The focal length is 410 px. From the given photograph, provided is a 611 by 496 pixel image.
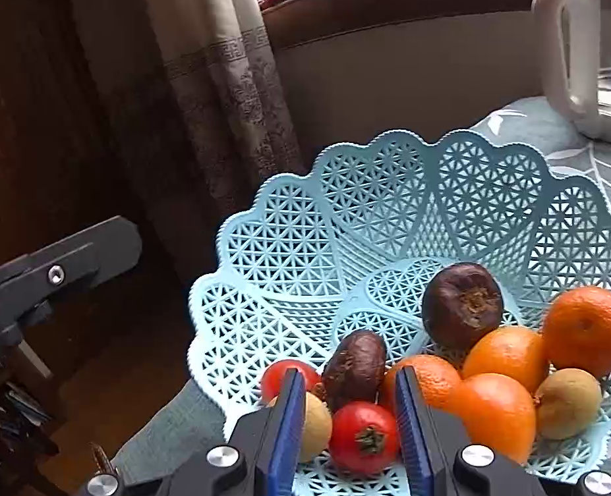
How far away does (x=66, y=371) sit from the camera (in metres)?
1.565

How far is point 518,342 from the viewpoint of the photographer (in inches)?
5.81

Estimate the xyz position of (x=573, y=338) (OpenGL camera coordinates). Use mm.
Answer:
(102, -34, -128)

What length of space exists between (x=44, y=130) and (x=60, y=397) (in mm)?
1125

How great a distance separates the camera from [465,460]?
69mm

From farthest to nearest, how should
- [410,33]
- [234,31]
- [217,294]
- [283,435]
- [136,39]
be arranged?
[136,39]
[234,31]
[410,33]
[217,294]
[283,435]

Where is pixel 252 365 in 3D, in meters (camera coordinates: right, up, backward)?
(-0.026, -0.055, -0.185)

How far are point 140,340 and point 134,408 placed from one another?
37.8cm

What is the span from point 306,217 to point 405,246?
63mm

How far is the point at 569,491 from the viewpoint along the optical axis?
5.8 centimetres

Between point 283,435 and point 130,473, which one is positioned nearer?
point 283,435

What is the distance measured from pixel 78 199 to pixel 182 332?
0.675 metres

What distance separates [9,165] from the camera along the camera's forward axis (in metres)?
1.167

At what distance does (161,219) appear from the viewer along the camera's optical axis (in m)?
1.473

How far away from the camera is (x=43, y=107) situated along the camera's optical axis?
1182 mm

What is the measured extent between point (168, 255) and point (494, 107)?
135.2 cm

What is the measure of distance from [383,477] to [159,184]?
140.1 cm

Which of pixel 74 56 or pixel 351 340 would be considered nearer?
pixel 351 340

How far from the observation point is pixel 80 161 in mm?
1341

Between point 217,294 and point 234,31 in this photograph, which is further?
point 234,31

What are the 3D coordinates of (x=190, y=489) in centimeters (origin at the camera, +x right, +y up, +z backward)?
(-2.4, -4.7, -6.7)

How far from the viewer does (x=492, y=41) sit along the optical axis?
535mm

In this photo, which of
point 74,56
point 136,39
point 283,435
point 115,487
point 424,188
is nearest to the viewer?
point 115,487
